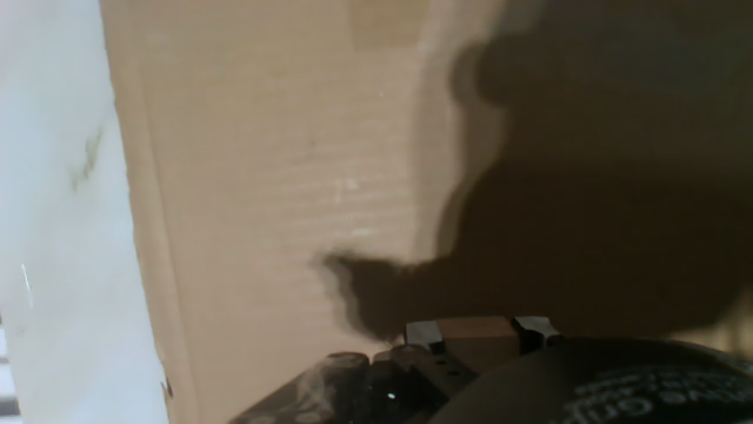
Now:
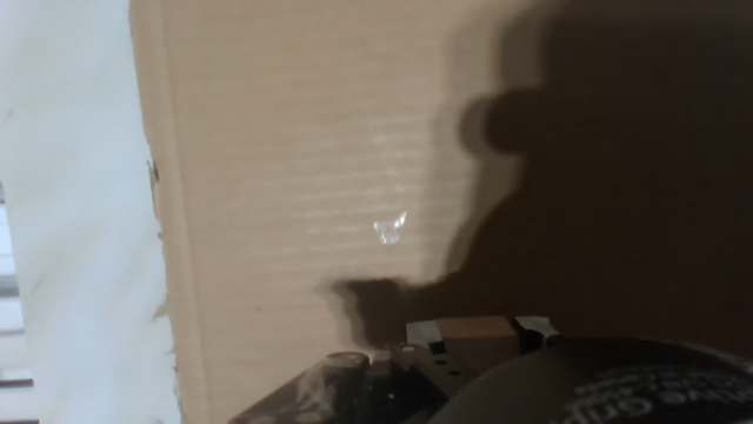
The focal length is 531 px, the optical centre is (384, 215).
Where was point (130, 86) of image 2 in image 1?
[140, 306]
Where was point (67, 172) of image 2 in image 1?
[83, 389]
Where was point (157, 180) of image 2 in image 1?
[171, 397]
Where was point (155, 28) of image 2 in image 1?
[163, 253]
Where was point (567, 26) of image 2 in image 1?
[568, 243]
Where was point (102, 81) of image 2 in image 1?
[113, 302]
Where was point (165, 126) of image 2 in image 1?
[177, 346]
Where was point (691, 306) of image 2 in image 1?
out of view
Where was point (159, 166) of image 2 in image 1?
[173, 384]
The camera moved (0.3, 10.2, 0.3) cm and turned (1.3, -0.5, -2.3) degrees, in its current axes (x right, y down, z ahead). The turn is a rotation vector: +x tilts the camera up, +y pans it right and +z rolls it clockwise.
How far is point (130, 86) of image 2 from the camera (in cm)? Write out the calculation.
In image 1: (140, 306)
Lens distortion: small
Without the rotation = (140, 306) rotated by (-1.3, 0.5, 2.3) degrees = (141, 308)
Disparity in y = 308 - 86 = 222 px
Pixels from centre = 308 - 215 = 93 px
Depth = (focal length * move down - pixels from centre * move ahead) / disparity = (531 * 10.2 - 93 * 0.3) / 222 = (5416.2 - 27.9) / 222 = 5388.3 / 222 = 24.3 cm
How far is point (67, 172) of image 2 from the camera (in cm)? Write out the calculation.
In image 1: (83, 389)
Lens distortion: small
Without the rotation = (83, 389) rotated by (-1.3, 0.5, 2.3) degrees = (80, 389)
Disparity in y = 389 - 172 = 217 px
Pixels from centre = 389 - 215 = 174 px
Depth = (focal length * move down - pixels from centre * move ahead) / disparity = (531 * 10.2 - 174 * 0.3) / 217 = (5416.2 - 52.2) / 217 = 5364 / 217 = 24.7 cm
